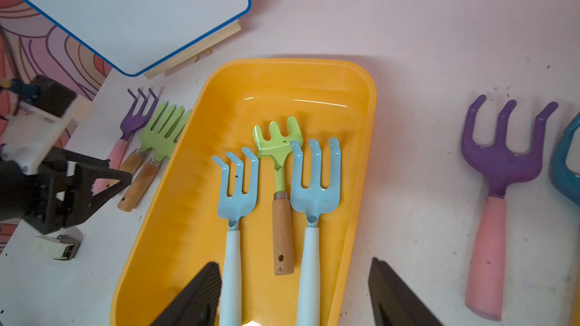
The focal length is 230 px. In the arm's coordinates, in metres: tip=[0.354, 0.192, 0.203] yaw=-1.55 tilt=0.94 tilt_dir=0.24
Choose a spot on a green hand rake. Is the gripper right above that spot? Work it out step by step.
Green hand rake: pixel (282, 208)
Going straight down, the gripper lands at: (339, 267)
Error right in the picture ≈ -0.072 m
Error up in the picture ≈ 0.060 m
Picture right, in the arm's axes = (cos(yaw), sin(yaw)) = (cos(-1.55), sin(-1.55)) = (0.021, -1.000)
Picture up, in the arm's axes = (-sin(yaw), cos(yaw)) = (1.000, 0.021)
Move = error right * picture right + error up * picture up = -0.072 * (0.021, -1.000) + 0.060 * (1.000, 0.021) = (0.058, 0.073) m
Goal = tip + move = (0.354, 0.192) + (0.058, 0.073) = (0.412, 0.265) m
Length of the move = sqrt(0.058^2 + 0.073^2) = 0.093 m
Lined up (within 0.02 m)? 0.093 >= 0.02, so no
